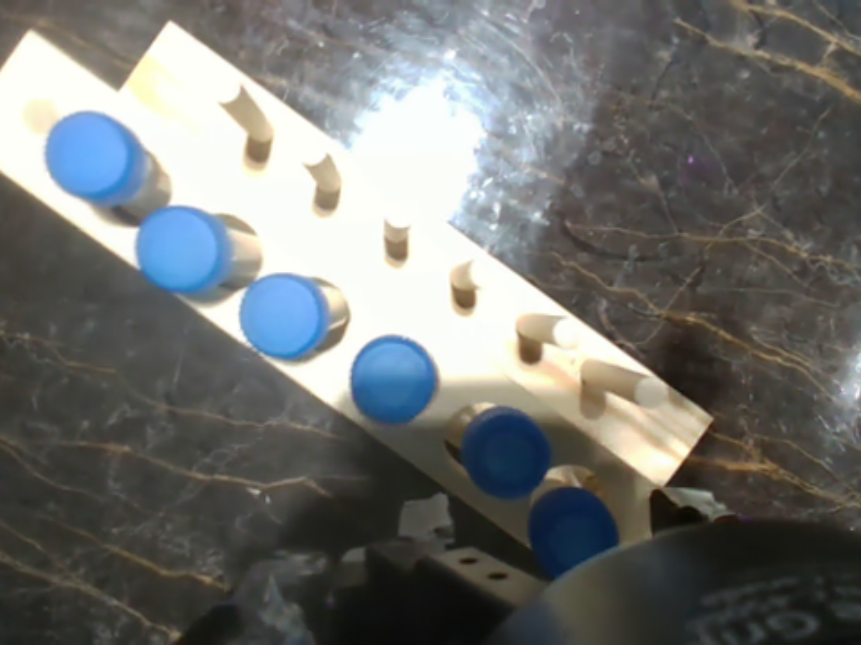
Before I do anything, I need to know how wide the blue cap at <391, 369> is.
0.8 in
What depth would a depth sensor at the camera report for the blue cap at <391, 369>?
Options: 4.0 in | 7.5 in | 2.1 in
7.5 in
